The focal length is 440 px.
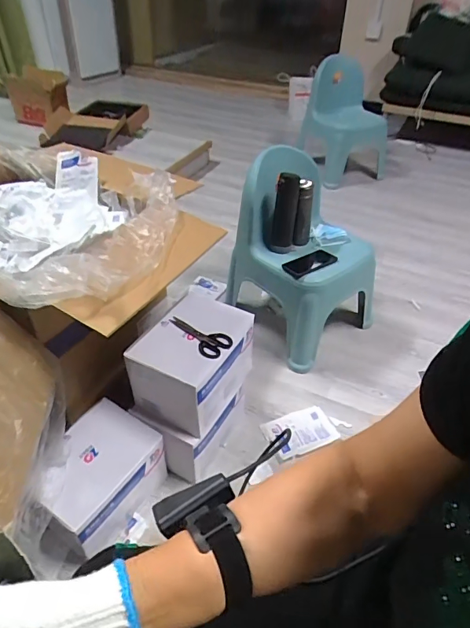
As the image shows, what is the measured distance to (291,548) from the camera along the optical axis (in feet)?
1.085

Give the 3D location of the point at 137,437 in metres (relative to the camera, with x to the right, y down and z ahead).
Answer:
(-0.231, 0.293, 1.044)

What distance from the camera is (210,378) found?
0.954 meters

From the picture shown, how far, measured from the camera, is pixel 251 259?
1.484 m

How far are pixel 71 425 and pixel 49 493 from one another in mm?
161

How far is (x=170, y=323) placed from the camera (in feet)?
3.528

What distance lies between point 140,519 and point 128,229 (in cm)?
67.7

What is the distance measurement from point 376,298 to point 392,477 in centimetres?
150.0

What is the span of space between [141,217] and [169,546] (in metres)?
0.835

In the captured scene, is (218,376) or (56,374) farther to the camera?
(218,376)

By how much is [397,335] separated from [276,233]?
23.98 inches

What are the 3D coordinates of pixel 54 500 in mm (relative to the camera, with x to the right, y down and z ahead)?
(-371, 384, 901)

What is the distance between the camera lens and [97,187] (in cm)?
111.8

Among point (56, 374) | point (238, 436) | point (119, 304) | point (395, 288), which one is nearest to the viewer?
point (119, 304)

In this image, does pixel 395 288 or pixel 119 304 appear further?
pixel 395 288

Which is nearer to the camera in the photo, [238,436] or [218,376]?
[218,376]

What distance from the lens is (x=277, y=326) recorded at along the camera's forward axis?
1.669 m

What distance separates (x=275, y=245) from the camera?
1457 mm

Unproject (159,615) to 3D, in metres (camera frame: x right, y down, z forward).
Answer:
(-0.053, 0.209, 0.304)

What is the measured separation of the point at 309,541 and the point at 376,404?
3.565ft

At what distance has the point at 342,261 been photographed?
1403 mm

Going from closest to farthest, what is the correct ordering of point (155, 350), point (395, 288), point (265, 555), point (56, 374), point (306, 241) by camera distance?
point (265, 555)
point (56, 374)
point (155, 350)
point (306, 241)
point (395, 288)

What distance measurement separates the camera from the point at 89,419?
102.9 centimetres
